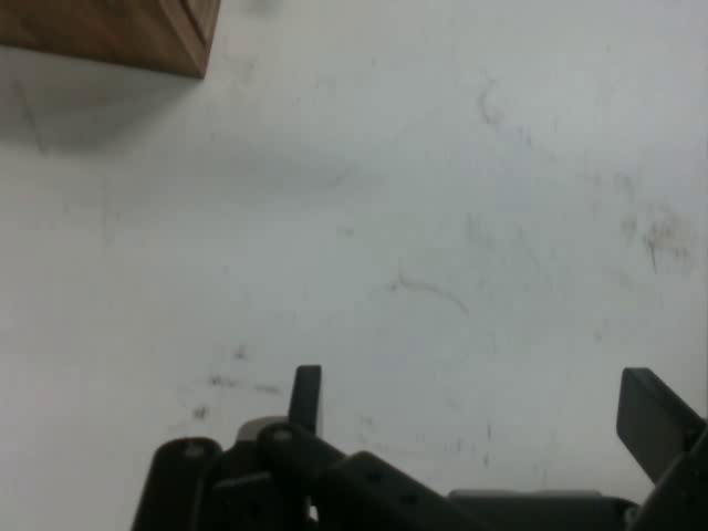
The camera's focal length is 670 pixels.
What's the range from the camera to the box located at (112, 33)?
37.1 cm.

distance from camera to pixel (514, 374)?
37.9 cm.

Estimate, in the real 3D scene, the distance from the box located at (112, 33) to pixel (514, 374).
29.3 cm.

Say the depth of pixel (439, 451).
37.0 cm.

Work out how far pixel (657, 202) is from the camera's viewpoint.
40.1 cm.

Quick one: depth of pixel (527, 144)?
40.6 cm.

